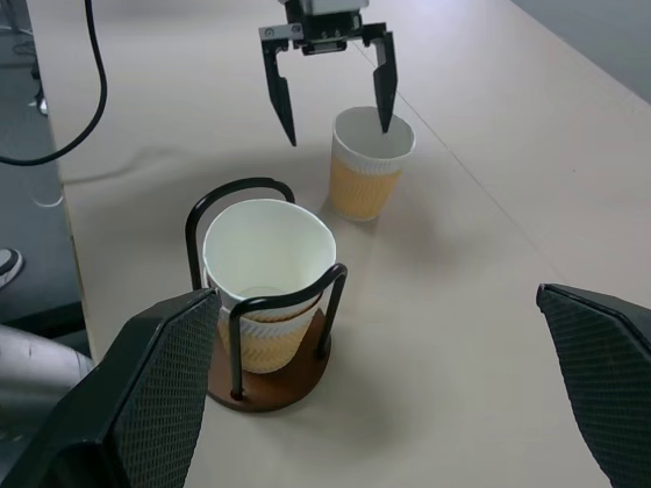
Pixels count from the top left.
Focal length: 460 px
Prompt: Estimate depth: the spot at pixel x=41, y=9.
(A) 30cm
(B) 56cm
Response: (B) 56cm

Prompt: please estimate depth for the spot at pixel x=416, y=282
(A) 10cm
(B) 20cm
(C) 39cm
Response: (C) 39cm

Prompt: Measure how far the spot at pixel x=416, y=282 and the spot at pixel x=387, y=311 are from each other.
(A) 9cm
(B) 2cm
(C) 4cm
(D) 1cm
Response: (C) 4cm

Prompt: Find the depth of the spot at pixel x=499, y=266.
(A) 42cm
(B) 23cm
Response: (A) 42cm

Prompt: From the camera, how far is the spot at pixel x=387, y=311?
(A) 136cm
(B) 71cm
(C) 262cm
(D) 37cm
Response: (D) 37cm

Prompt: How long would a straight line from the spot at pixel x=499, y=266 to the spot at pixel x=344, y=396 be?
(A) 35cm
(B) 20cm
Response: (B) 20cm

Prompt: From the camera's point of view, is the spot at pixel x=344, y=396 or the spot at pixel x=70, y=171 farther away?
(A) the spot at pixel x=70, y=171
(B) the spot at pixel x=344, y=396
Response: (A) the spot at pixel x=70, y=171

